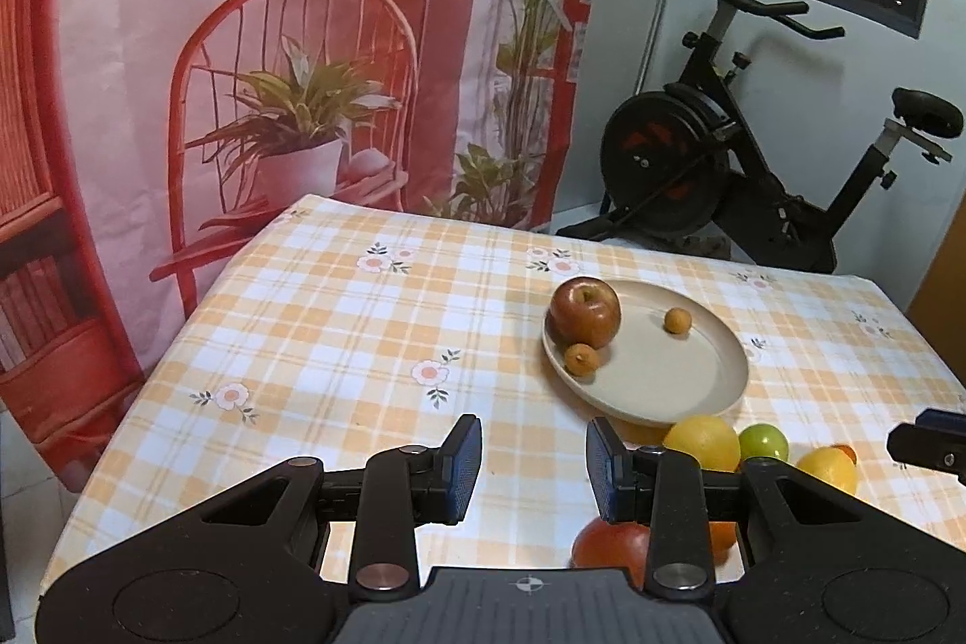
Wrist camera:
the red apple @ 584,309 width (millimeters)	63
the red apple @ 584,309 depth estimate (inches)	16.8
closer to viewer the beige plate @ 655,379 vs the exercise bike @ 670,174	beige plate
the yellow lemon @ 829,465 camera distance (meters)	0.317
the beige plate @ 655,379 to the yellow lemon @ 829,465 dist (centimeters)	17.4
